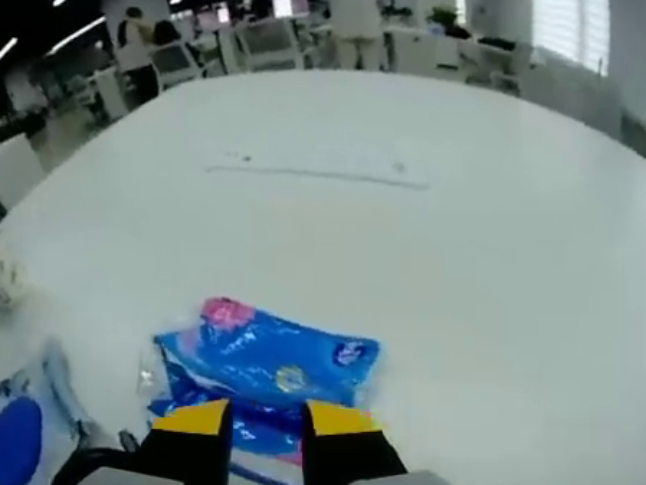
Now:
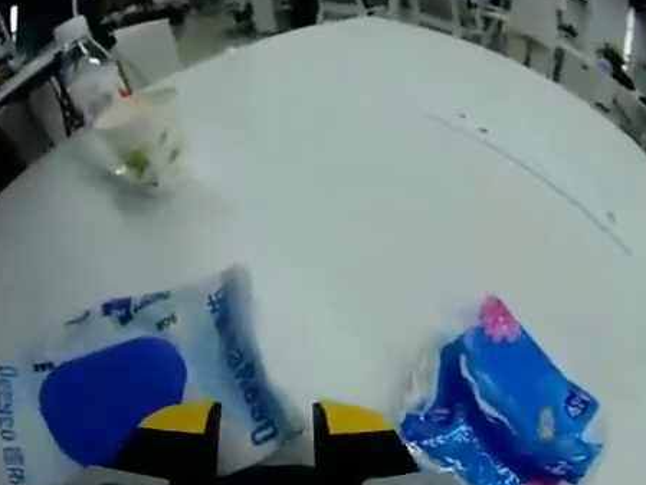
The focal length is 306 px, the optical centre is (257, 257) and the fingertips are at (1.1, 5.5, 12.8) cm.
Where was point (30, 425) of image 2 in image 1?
out of view
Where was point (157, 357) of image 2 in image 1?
[25, 408]
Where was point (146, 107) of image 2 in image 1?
out of view
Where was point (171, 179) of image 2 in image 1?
[18, 293]
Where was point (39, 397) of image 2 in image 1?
out of view
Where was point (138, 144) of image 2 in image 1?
out of view
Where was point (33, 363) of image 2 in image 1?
out of view
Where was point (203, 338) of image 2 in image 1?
[43, 388]
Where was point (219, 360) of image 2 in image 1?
[52, 399]
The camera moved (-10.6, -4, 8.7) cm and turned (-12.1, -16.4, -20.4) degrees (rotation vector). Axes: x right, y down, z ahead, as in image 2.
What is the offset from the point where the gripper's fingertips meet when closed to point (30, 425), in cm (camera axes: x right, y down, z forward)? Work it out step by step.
Same point in image 1: out of view, so can't triangulate
Estimated depth ≈ 14.0 cm
Right of the camera ≈ -15.4 cm
Down from the camera ≈ 11.4 cm
Offset = (right, down, depth) − fingertips = (-15.4, 11.4, 14.0) − (1.1, 5.5, 12.8) = (-16.5, 5.9, 1.2) cm
Is that point where the fingertips would close? no
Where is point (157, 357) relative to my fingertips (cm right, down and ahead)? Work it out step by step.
Same point in image 1: (25, 408)
Lens distortion: too large to triangulate
Estimated depth ≈ 16.2 cm
Right of the camera ≈ -5.8 cm
Down from the camera ≈ 5.7 cm
Offset = (right, down, depth) − fingertips = (-5.8, 5.7, 16.2) − (1.1, 5.5, 12.8) = (-6.9, 0.2, 3.4) cm
Is that point where the fingertips would close? no
